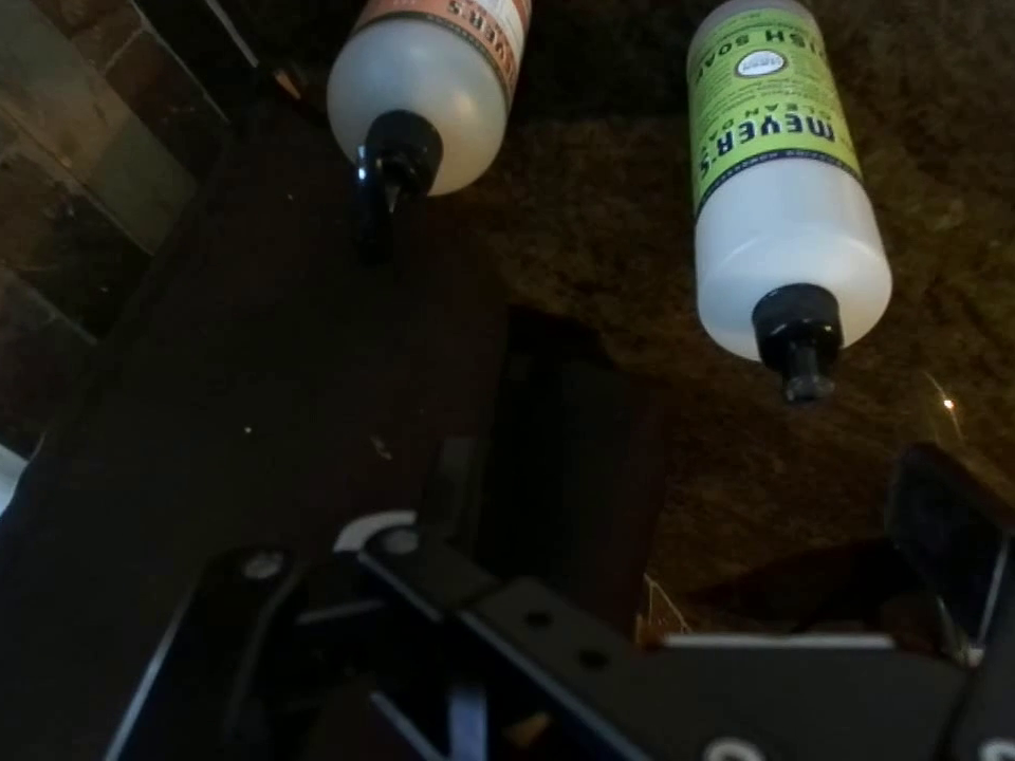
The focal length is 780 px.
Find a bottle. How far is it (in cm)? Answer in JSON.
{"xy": [794, 271], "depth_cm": 24.7}
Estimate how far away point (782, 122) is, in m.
0.276
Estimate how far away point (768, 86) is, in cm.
29.4
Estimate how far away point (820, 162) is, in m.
0.262
